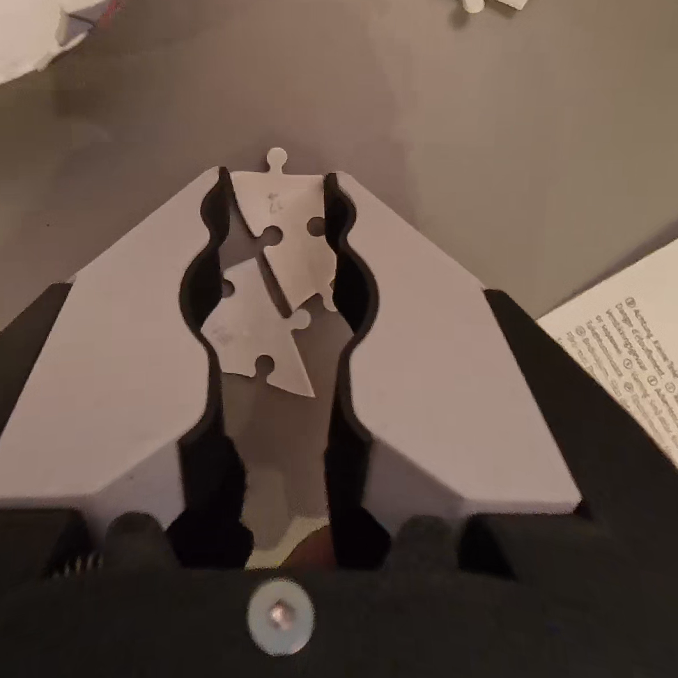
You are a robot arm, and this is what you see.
Query: How far off is the spot at pixel <479, 202> from whoever took this picture?
Result: 0.156 m
Query: Tell me the distance between the camera and the spot at pixel <140, 178>.
Result: 0.143 m
Query: I want to know how far the spot at pixel <643, 79> is from the camera.
Result: 0.153 m
Query: Can you tell how far the spot at pixel <670, 129> is from the camera?
Result: 0.157 m
Query: Tell me the distance between the camera and the spot at pixel <118, 58>.
Result: 0.135 m
Query: Taking the spot at pixel <145, 223> as the reference, how far behind it is the spot at pixel <607, 14> in depth?
Result: 0.044 m
Query: How far are the spot at pixel <140, 178> and the spot at pixel <607, 14> from each other?
Result: 0.136 m
